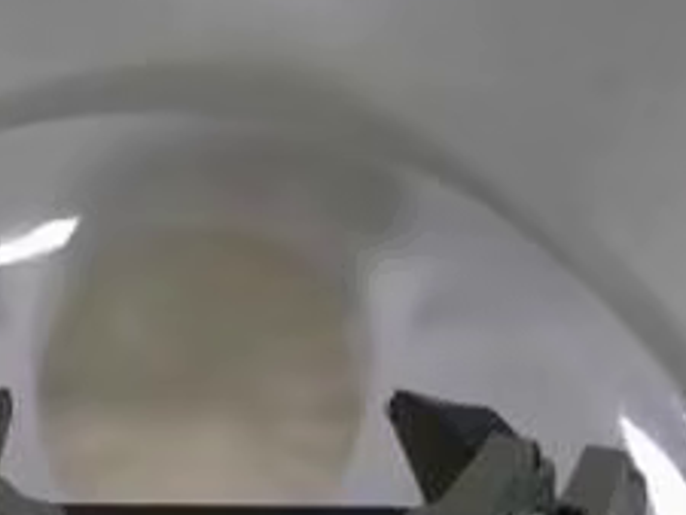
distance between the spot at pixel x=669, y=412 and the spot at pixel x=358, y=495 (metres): 0.08
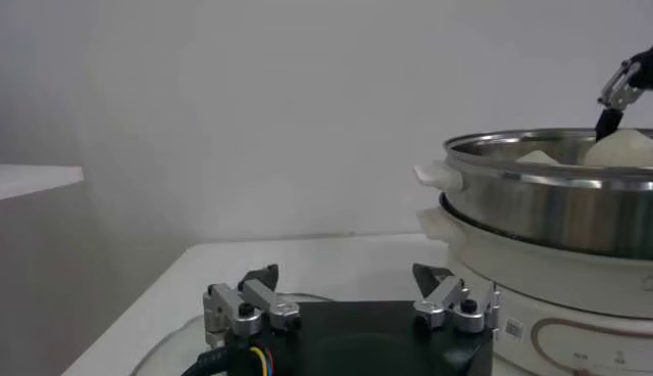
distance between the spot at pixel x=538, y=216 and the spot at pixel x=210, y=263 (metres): 0.54
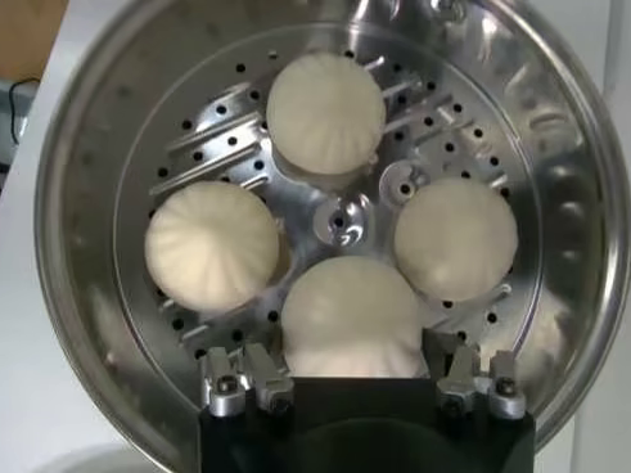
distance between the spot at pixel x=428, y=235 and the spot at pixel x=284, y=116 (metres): 0.11
